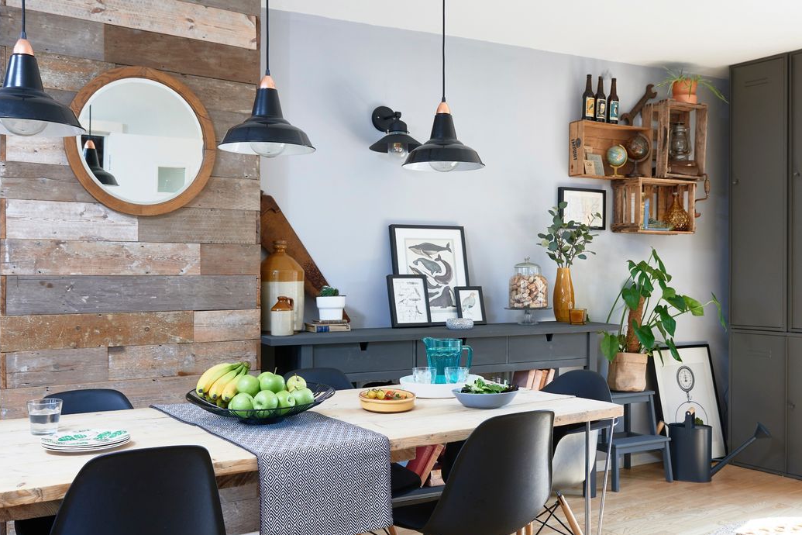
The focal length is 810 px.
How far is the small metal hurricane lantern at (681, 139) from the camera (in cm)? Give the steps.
Edges: (681, 121), (680, 160)
Actual span ≈ 24.6 cm
Span in the image = √((681 − 680)² + (160 − 121)²) = 39 px
Distance = focal length × actual span / span in the image = 810 × 24.6 / 39 = 510.9 cm
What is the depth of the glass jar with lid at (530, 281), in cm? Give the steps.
Edges: (528, 258), (528, 310)
Actual span ≈ 28.6 cm
Span in the image = 310 − 258 = 52 px
Distance = focal length × actual span / span in the image = 810 × 28.6 / 52 = 445.5 cm
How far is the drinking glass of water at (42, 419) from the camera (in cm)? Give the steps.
Edges: (44, 397), (44, 435)
Actual span ≈ 10.2 cm
Span in the image = 435 − 397 = 38 px
Distance = focal length × actual span / span in the image = 810 × 10.2 / 38 = 217.4 cm
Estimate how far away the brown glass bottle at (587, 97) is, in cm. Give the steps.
Edges: (588, 74), (588, 120)
Actual span ≈ 27.7 cm
Span in the image = 120 − 74 = 46 px
Distance = focal length × actual span / span in the image = 810 × 27.7 / 46 = 487.8 cm
